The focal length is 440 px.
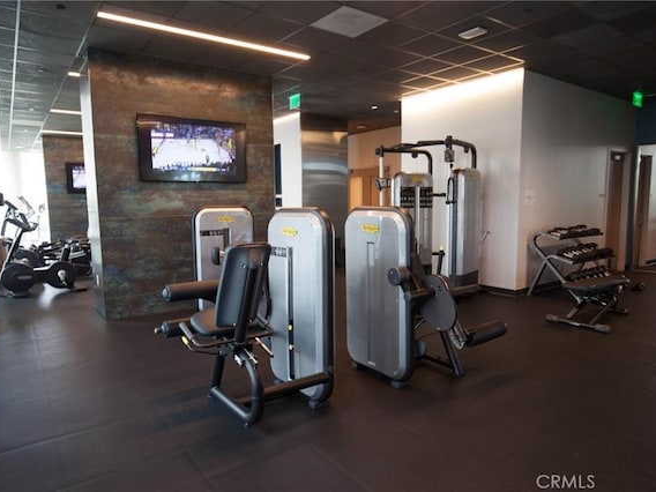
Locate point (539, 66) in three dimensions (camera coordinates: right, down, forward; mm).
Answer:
(2773, -2347, 5673)

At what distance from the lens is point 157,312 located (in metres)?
5.44

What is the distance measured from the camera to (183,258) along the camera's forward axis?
559cm

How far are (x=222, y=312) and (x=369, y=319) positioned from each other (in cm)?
123

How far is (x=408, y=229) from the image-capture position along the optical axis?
292 cm

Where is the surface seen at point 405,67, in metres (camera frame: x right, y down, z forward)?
(1.01, -2.31, 5.67)

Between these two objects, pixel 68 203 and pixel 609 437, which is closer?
pixel 609 437

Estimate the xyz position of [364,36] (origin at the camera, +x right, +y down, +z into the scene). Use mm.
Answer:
(382, -2188, 4574)

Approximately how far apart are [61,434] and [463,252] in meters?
4.94

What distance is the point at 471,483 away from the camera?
2045mm

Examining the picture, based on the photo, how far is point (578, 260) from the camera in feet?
18.5

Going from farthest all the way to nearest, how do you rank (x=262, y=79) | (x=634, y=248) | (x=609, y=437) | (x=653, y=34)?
1. (x=634, y=248)
2. (x=262, y=79)
3. (x=653, y=34)
4. (x=609, y=437)

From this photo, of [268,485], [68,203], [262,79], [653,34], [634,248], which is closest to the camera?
[268,485]

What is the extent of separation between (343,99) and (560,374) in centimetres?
569

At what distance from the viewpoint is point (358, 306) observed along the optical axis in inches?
131

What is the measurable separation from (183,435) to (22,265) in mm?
5413

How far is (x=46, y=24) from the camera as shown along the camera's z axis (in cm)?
416

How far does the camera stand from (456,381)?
10.6 feet

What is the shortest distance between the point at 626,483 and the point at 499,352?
1820 millimetres

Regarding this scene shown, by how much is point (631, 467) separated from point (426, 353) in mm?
1622

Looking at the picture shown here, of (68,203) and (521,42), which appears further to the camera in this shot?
(68,203)

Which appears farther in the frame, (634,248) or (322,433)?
(634,248)

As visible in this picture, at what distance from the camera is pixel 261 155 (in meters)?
6.12
